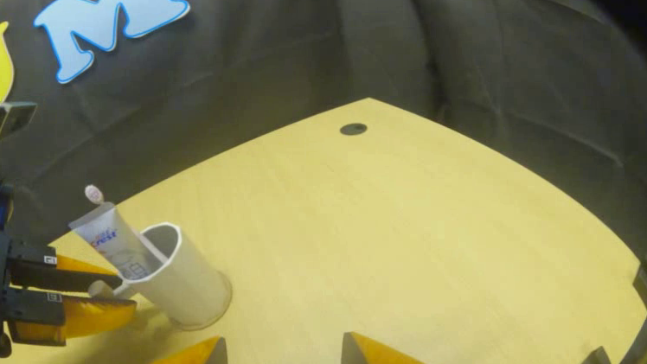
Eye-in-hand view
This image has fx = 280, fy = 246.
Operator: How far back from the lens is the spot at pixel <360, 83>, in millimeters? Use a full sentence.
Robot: The spot at pixel <360, 83> sits 688 millimeters from the camera.
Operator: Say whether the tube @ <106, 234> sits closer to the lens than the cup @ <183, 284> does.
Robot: Yep
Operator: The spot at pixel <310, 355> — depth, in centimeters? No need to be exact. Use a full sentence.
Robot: Seen from the camera, the spot at pixel <310, 355> lies at a depth of 20 centimeters.
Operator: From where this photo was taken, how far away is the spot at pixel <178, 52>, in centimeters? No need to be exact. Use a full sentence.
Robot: In this image, the depth of the spot at pixel <178, 52> is roughly 49 centimeters.
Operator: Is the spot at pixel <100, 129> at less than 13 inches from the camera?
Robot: Nope
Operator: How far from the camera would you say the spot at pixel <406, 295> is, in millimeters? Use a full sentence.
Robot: The spot at pixel <406, 295> is at a depth of 236 millimeters.
